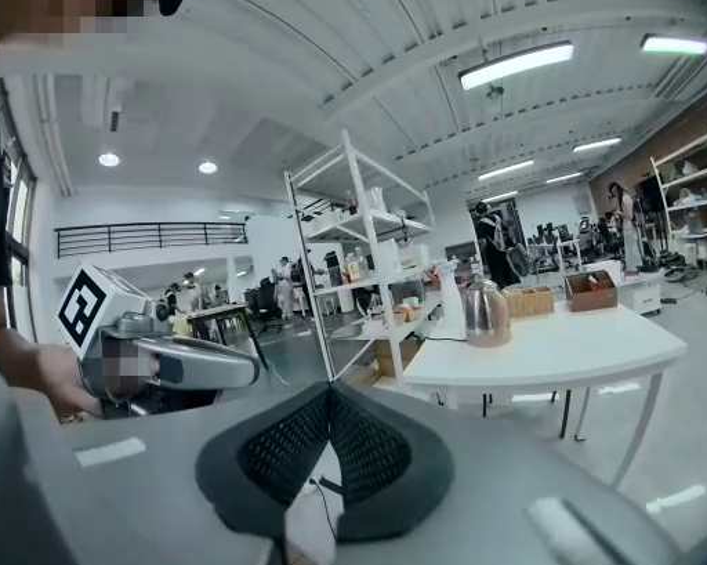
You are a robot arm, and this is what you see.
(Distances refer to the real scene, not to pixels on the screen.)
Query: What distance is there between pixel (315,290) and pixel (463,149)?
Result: The distance is about 395.5 cm.
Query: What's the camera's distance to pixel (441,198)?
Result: Approximately 551.8 cm.
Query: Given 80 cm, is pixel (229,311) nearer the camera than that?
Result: No
